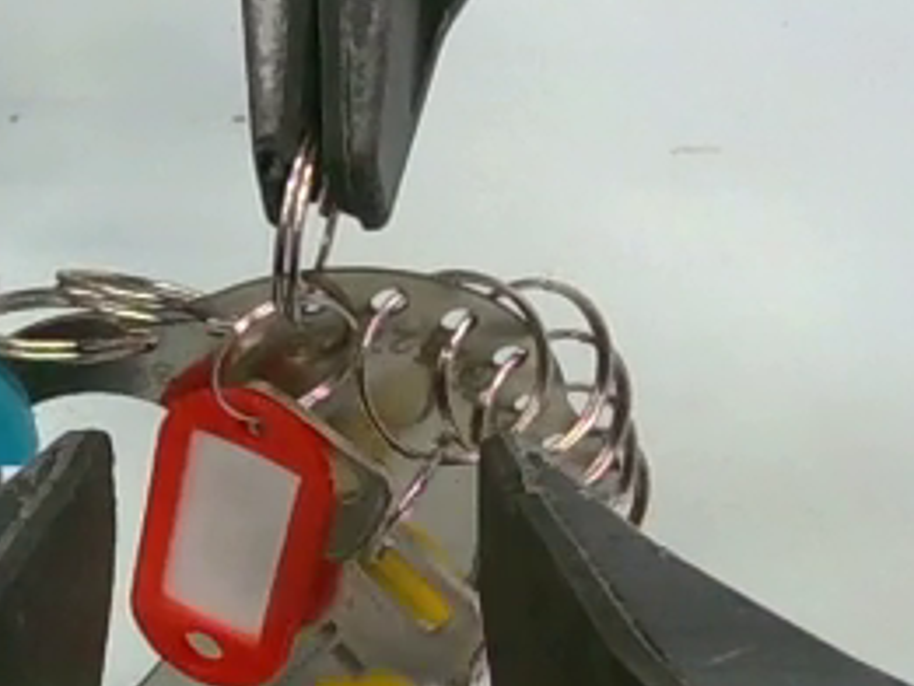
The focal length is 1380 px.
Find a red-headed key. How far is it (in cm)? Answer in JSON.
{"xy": [229, 579], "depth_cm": 16.4}
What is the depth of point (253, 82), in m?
0.140
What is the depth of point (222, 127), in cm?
58.0
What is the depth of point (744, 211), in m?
0.597
